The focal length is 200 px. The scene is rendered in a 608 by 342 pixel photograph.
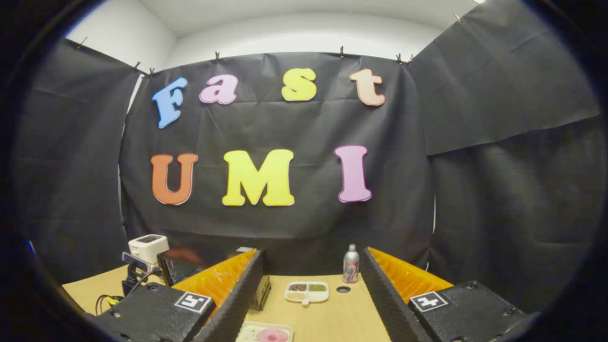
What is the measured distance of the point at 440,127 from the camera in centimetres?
77.7

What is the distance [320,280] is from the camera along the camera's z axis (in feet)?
2.379

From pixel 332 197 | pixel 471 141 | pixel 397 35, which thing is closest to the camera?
pixel 471 141

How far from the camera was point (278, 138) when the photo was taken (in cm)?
93.9

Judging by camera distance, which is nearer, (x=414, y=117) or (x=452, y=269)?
(x=452, y=269)

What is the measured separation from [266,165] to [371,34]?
4.655 ft

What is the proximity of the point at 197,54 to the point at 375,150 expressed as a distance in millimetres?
1561

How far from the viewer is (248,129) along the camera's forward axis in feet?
3.090

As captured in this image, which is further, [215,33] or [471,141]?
[215,33]

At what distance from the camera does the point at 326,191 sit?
0.900 metres

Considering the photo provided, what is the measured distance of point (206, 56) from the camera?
112.8cm

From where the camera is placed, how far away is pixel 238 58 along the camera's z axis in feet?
3.235

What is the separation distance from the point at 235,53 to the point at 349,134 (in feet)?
3.360

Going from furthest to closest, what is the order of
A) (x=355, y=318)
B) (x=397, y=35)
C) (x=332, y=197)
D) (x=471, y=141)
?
(x=397, y=35), (x=332, y=197), (x=471, y=141), (x=355, y=318)

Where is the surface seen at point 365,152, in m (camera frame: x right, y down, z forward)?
(0.292, -0.097, 0.916)

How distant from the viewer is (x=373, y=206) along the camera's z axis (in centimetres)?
89.4

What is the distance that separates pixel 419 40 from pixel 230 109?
1.670 metres

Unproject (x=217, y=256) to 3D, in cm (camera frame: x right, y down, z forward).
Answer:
(-43.6, 48.2, 85.8)

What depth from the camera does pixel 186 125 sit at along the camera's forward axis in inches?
36.90

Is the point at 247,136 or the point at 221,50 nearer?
the point at 247,136

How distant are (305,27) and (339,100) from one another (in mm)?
983

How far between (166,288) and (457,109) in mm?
1005

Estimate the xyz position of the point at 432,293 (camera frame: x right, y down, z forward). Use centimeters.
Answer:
(5.8, 6.3, 6.0)
